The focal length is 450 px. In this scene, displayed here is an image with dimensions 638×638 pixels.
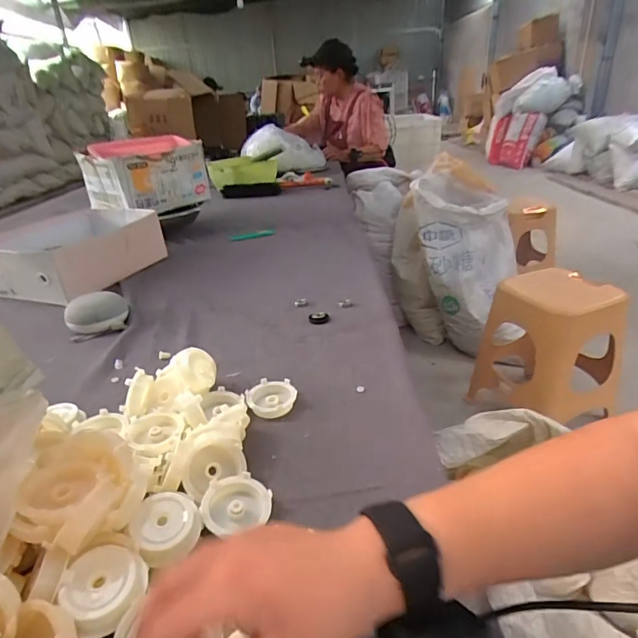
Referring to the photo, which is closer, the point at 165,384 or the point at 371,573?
the point at 371,573

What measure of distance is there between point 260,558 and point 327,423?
29.1cm

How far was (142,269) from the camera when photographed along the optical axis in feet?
3.295

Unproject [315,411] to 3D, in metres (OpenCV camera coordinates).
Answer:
(-0.004, 0.109, 0.535)

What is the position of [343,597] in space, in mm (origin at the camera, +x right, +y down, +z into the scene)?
(12, 138, 225)

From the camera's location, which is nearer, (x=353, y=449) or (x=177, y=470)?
(x=177, y=470)

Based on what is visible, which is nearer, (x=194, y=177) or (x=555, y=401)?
(x=194, y=177)

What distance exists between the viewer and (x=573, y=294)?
1.457 meters

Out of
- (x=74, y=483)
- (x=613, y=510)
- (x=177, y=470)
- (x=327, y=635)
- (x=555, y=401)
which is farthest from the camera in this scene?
(x=555, y=401)

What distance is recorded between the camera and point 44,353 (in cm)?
68.9

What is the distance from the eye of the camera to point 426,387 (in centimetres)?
181.7

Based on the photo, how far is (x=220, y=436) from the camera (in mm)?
432

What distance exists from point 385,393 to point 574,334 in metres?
1.159

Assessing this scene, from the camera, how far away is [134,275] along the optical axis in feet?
3.193

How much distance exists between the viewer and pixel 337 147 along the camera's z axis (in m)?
2.680

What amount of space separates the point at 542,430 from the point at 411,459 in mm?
243

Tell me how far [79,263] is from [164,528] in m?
0.645

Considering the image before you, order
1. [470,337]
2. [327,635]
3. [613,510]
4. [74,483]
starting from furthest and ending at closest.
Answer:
[470,337]
[74,483]
[613,510]
[327,635]

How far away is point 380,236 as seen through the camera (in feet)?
7.288

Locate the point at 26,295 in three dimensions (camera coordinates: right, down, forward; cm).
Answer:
(-56.3, -4.5, 87.5)

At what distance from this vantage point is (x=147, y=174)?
112.8 centimetres

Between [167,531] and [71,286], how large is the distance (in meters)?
0.625

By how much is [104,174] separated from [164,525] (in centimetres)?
100.2
